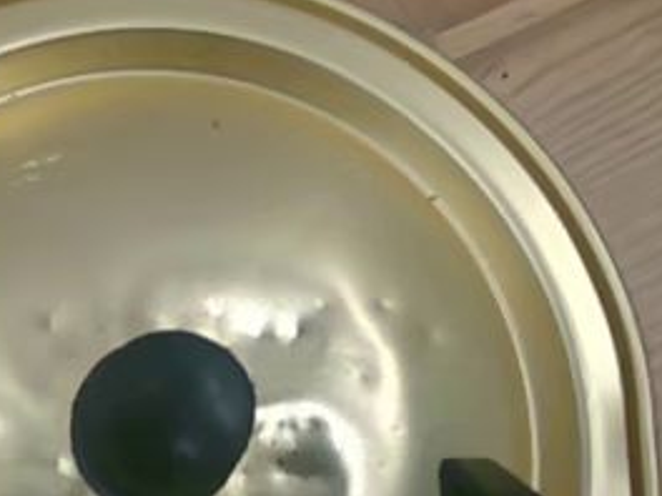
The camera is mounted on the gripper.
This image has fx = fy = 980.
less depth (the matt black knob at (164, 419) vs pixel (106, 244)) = matt black knob at (164, 419)
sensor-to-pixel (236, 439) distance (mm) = 138
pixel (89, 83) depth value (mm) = 177
